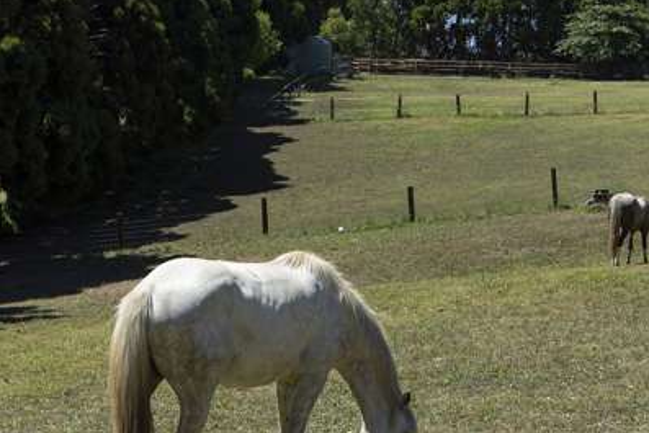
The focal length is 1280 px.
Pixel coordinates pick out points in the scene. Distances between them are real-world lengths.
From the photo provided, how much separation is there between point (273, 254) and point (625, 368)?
15821mm

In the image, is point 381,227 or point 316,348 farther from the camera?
point 381,227

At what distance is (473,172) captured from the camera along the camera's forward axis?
43181 millimetres

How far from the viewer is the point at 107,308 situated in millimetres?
23541

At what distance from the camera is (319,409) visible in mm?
13426

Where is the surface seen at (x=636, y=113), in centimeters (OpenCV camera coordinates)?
(1377, -455, 5555)

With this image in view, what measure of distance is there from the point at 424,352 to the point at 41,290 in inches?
496

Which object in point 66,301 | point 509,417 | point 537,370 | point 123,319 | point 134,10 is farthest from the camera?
point 134,10

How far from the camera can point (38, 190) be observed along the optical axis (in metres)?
33.0

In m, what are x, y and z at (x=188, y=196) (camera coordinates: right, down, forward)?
(-4.46, -0.65, 42.68)

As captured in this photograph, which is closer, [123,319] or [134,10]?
[123,319]

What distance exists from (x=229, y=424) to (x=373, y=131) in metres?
41.9

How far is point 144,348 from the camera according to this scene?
818 cm

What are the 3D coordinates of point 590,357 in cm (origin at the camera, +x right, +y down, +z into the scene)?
(325, 172, 1543)

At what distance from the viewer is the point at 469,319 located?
19061mm

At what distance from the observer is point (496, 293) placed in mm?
21599

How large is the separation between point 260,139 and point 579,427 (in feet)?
142

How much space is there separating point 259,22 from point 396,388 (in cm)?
5303

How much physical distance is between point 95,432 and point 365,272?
13243mm

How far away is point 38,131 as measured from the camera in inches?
1323

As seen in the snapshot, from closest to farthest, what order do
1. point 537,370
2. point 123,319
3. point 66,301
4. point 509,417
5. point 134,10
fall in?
1. point 123,319
2. point 509,417
3. point 537,370
4. point 66,301
5. point 134,10

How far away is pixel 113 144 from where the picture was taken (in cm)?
3809

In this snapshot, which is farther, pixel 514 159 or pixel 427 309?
pixel 514 159
